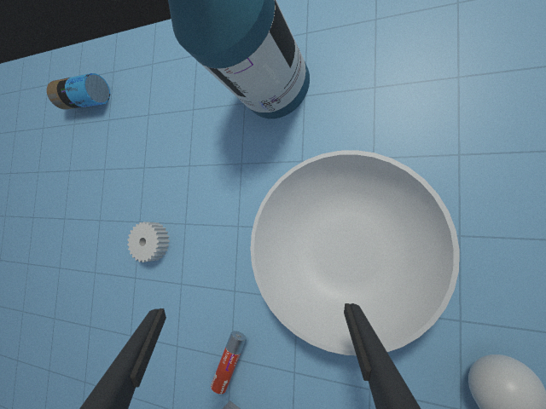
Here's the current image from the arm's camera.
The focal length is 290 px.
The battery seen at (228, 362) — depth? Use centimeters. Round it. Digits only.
25
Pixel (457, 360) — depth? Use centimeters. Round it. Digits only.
20
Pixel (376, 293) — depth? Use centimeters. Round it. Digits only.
22
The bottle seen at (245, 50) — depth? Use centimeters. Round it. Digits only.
17
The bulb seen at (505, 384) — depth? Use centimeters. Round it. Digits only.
16
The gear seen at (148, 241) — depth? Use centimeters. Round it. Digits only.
29
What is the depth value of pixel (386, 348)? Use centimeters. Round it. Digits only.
18
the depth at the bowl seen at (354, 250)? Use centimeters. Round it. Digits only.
23
